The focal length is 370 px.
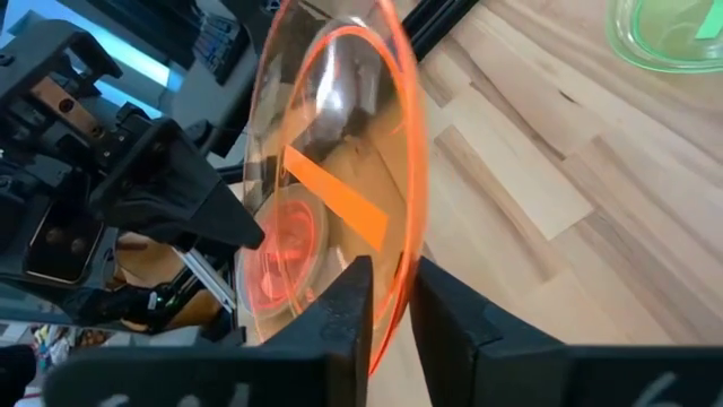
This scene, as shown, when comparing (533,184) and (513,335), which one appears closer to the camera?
(513,335)

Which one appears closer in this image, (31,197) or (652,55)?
(31,197)

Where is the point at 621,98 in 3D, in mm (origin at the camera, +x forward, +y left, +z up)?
(295, -214, 87)

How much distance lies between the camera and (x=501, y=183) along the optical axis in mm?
342

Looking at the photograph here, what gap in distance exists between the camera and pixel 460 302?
74 millimetres

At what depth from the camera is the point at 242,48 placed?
2.826 feet

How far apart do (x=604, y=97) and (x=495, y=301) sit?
19.3 cm

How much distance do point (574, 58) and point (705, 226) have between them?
0.184 metres

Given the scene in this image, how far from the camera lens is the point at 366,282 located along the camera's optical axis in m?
0.085

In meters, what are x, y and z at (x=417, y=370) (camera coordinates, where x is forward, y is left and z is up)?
(0.330, -0.053, -0.148)

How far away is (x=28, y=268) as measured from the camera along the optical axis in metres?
0.185

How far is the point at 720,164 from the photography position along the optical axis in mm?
237

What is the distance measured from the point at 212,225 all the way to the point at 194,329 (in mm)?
941

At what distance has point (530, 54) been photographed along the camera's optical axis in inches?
14.68

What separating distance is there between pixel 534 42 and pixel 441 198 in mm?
186

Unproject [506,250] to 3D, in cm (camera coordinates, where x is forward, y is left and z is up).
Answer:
(31.5, -12.7, -3.8)

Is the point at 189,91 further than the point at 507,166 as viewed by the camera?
Yes

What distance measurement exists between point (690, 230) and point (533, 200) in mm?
104

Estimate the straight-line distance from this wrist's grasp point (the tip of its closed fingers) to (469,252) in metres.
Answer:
0.248

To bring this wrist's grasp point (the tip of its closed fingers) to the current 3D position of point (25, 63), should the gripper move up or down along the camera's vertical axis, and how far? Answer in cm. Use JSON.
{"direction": "up", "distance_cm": 7.4}

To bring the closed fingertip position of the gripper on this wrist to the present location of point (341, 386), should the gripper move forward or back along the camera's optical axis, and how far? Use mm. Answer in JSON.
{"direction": "back", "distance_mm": 66}

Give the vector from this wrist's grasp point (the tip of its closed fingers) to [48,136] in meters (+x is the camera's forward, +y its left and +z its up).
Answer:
(0.053, 0.149, 0.050)

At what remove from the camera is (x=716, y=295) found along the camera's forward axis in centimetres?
21.6

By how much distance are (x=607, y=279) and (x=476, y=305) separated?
0.789 ft

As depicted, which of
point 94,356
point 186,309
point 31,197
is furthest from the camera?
point 186,309

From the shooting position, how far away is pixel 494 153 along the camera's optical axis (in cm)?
35.9

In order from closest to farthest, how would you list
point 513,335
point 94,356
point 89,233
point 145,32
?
point 94,356
point 513,335
point 89,233
point 145,32
